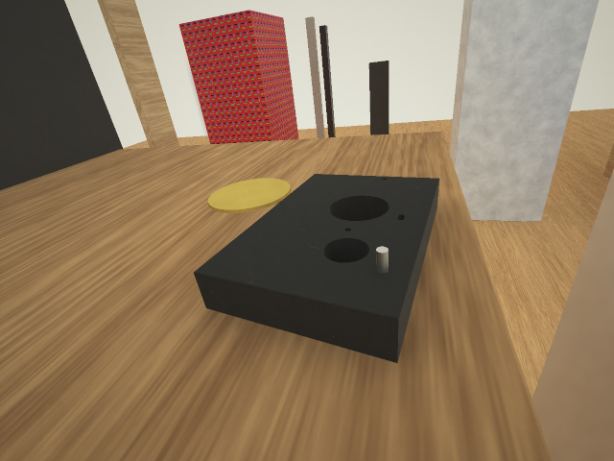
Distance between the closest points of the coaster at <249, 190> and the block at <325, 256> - 0.04 metres
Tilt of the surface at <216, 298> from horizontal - 90 deg
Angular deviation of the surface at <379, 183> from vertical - 89 deg
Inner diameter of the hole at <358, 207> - 0.05 metres
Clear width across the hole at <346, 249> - 0.03 metres
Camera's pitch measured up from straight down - 62 deg
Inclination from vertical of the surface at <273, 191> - 90 deg
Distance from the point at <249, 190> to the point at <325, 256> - 0.22 metres
